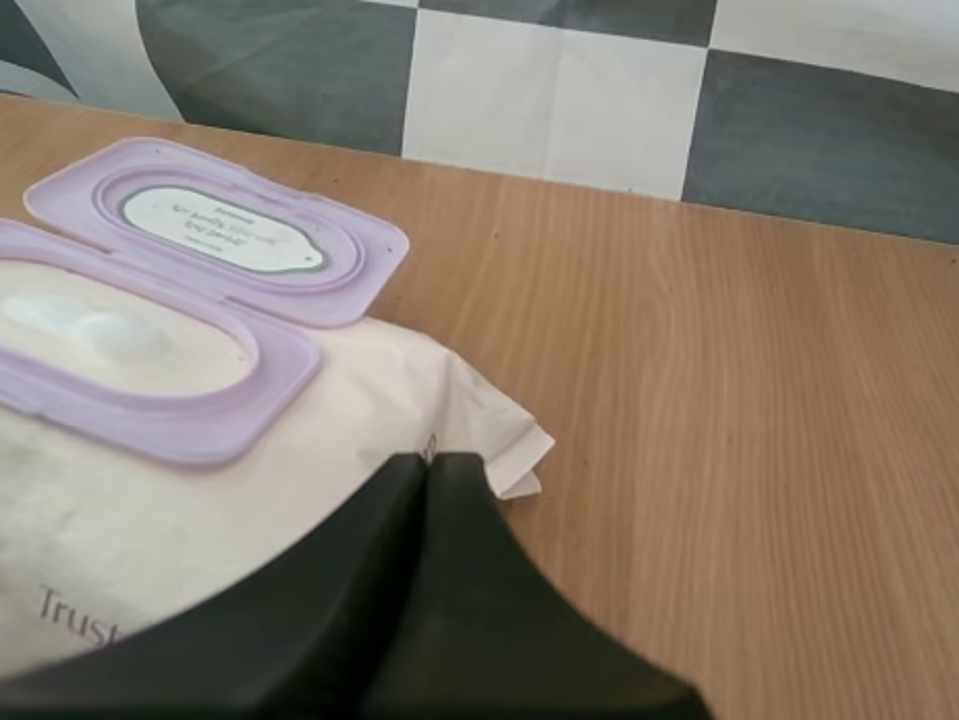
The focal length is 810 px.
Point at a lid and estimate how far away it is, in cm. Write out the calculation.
Pixel: (181, 212)
Opposite edges: (62, 170), (380, 290)
Size in pixels = sqrt((380 - 62)^2 + (290 - 170)^2) = 340 px
Actual size: about 11.0 cm
Depth = focal length * actual size / size in pixels = 810 * 11.0 / 340 = 26.2 cm
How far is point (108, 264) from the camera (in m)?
0.225
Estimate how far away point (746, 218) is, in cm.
42.8
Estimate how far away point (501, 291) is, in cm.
35.6
